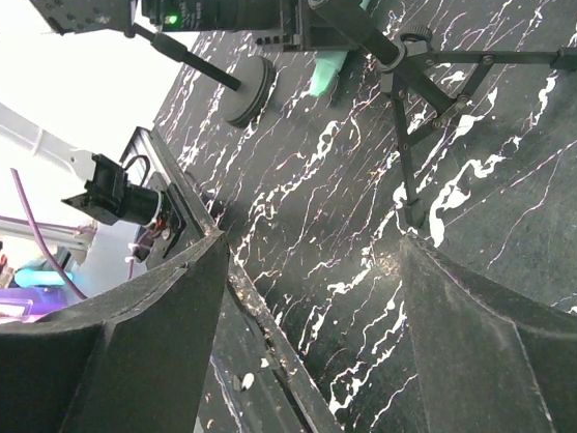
1. Can you see if the tripod stand seen at column 404, row 59 is left of the fingertips? Yes or no?
no
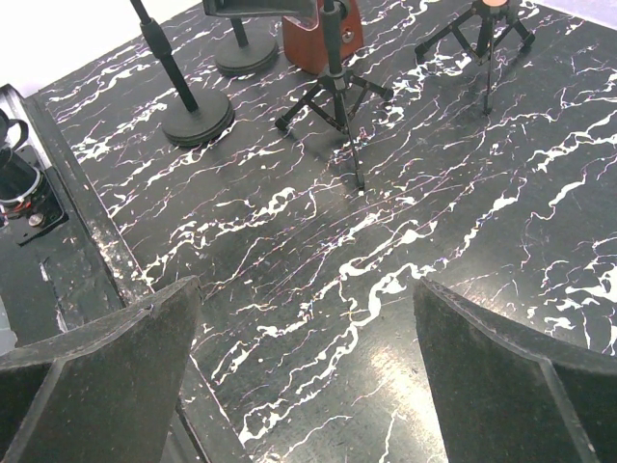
2. Can you see if the tripod stand seen at column 337, row 77 is left of the fingertips? Yes or no?
no
